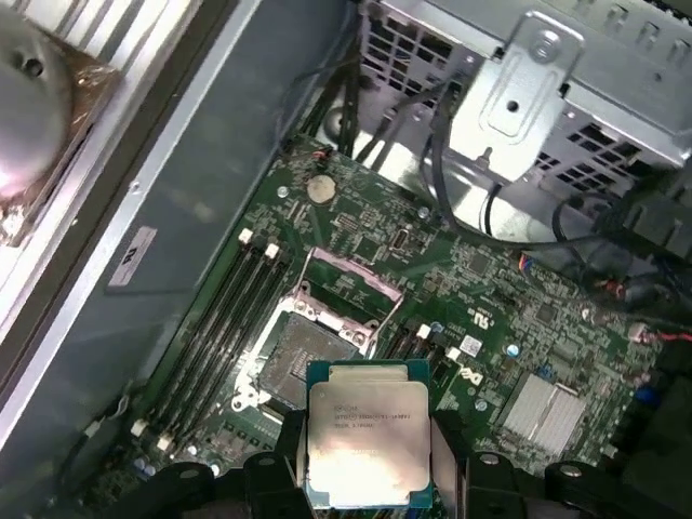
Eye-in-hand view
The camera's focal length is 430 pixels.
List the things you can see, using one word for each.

processor, motherboard, socket, heatsink, cables, gripper, sticker, battery

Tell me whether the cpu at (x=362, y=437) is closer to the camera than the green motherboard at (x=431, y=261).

yes

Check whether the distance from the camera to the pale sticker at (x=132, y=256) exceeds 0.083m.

yes

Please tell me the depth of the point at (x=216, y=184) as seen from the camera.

0.240m

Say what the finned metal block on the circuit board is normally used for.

Drawing heat away from a chip

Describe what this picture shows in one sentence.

A black gripper holds a computer processor above the open socket of a green motherboard inside a metal case.

